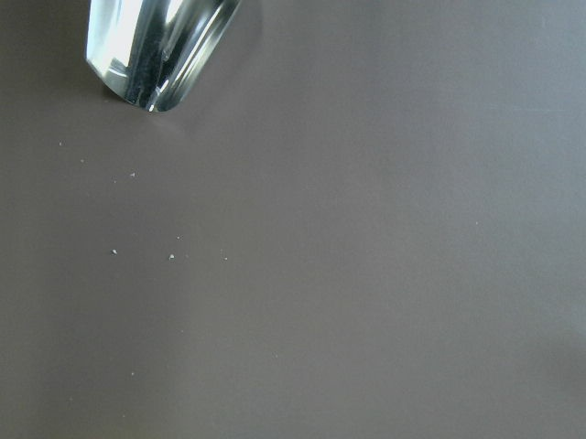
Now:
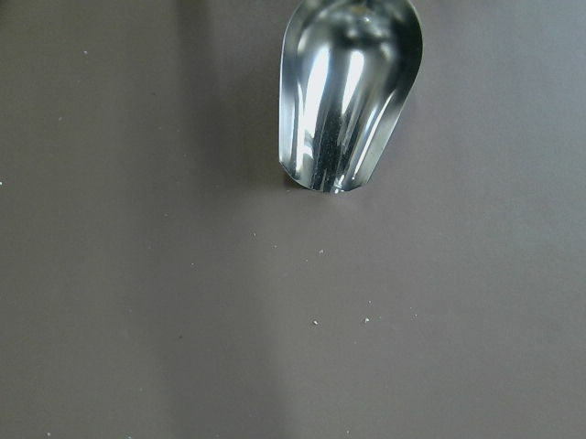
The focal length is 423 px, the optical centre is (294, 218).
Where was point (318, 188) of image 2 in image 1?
[134, 103]
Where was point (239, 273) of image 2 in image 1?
[36, 185]
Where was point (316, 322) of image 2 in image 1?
[115, 251]
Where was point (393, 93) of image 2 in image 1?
[222, 5]
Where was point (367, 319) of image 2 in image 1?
[172, 256]
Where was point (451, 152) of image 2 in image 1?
[292, 90]
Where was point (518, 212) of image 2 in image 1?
[351, 166]
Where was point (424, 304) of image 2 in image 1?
[237, 248]
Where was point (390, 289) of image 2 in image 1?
[203, 227]
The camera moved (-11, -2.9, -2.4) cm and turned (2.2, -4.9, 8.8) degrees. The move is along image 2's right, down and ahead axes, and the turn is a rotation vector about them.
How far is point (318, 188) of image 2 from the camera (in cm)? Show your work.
In image 1: (134, 103)
Lens distortion: small
Corrected for the turn = (134, 103) rotated by (-2.2, 4.9, -8.8) degrees = (161, 145)
Parallax in x = 161 - 318 = -157 px
Pixels from centre = 161 - 294 = -133 px
Depth = (focal length × move right - pixels from centre × move ahead) / parallax = (423 × (-11) - (-133) × (-2.4)) / (-157) = (-4653 - 319.2) / (-157) = -4972.2 / (-157) = 31.7 cm
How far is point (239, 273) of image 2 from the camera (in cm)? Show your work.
In image 1: (36, 185)
Lens distortion: small
Corrected for the turn = (36, 185) rotated by (-2.2, 4.9, -8.8) degrees = (83, 238)
Parallax in x = 83 - 239 = -156 px
Pixels from centre = 83 - 294 = -211 px
Depth = (focal length × move right - pixels from centre × move ahead) / parallax = (423 × (-11) - (-211) × (-2.4)) / (-156) = (-4653 - 506.4) / (-156) = -5159.4 / (-156) = 33.1 cm
